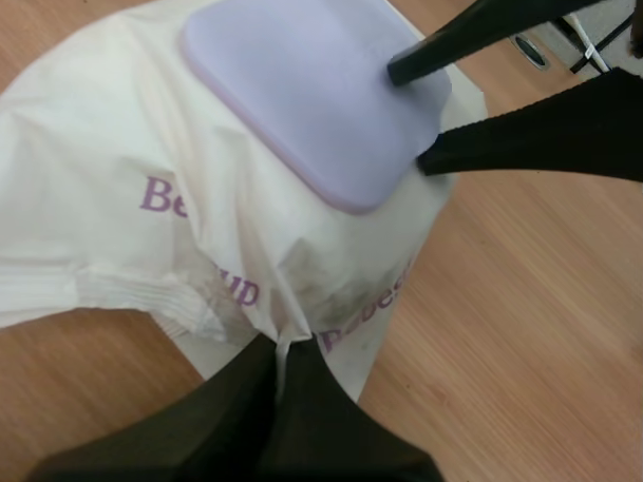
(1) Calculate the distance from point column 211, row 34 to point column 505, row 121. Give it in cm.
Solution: 9.3 centimeters
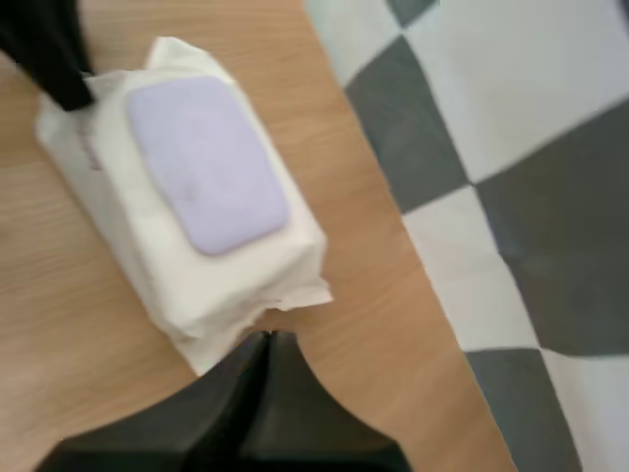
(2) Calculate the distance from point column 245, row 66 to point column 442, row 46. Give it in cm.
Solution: 17.2 centimeters
